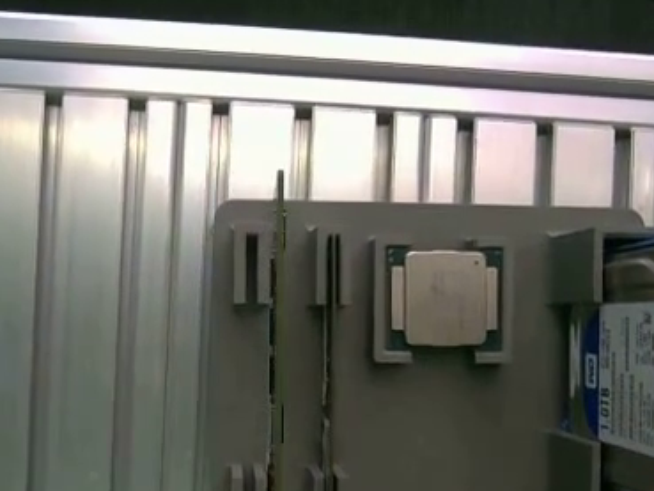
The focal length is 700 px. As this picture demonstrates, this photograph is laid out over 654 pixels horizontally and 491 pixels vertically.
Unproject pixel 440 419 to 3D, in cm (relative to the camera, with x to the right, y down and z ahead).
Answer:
(5.3, 8.2, 33.2)

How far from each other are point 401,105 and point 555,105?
0.253 ft

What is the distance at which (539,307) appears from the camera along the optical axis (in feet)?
1.14

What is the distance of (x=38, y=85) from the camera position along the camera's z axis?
0.33 m

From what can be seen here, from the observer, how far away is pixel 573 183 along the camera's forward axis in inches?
14.31

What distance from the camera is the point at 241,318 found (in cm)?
32.3

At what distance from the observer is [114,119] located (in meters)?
0.33

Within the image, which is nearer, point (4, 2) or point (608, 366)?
point (608, 366)

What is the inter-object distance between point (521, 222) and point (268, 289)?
129 millimetres

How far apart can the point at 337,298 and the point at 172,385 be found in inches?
3.52

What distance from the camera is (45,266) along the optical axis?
319 mm

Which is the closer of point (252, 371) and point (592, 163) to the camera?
point (252, 371)

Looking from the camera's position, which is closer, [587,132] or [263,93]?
[263,93]

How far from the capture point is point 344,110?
1.151ft

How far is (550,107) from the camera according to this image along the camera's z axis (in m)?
0.37

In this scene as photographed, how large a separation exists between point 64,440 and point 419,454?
0.17m

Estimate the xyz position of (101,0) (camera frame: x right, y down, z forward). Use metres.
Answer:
(-0.382, -0.414, 1.194)

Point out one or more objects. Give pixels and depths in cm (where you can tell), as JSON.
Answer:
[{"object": "ram", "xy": [280, 334]}, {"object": "processor chip", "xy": [447, 298], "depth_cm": 32.5}, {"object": "holder", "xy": [426, 440], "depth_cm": 32.9}]
